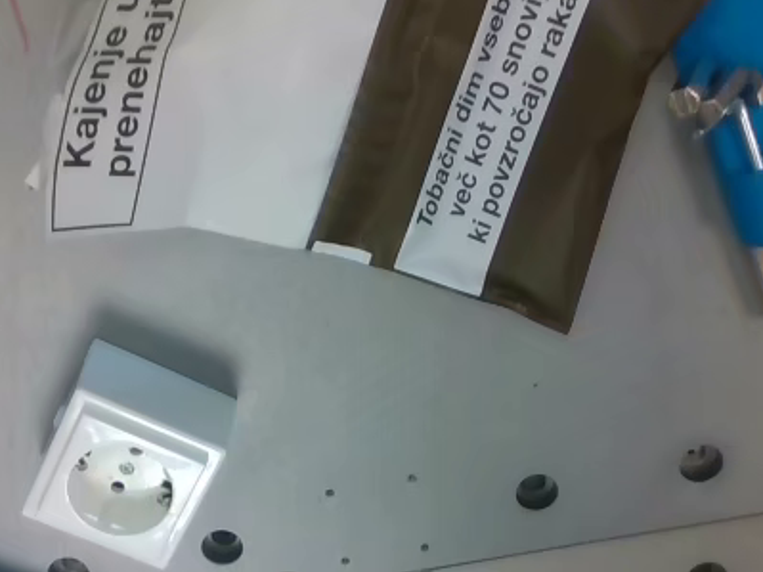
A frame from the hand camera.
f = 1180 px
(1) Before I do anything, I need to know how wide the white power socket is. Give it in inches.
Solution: 2.3
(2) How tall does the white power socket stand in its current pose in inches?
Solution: 2.0
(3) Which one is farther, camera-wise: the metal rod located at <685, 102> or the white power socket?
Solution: white power socket
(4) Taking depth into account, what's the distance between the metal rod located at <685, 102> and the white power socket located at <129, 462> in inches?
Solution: 9.3
